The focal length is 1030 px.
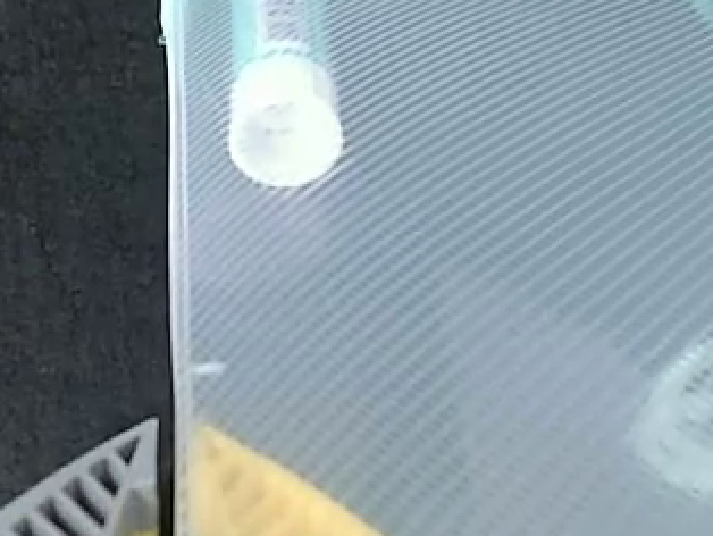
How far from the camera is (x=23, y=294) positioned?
221mm

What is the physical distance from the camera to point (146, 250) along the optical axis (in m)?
0.221

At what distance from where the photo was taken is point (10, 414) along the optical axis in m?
0.227

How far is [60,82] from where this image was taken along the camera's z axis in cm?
21.2

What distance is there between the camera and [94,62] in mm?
211

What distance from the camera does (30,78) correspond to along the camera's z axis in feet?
0.691

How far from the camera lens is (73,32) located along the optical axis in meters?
0.210

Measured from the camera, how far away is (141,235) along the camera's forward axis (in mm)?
220

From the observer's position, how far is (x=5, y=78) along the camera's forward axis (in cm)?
21.0
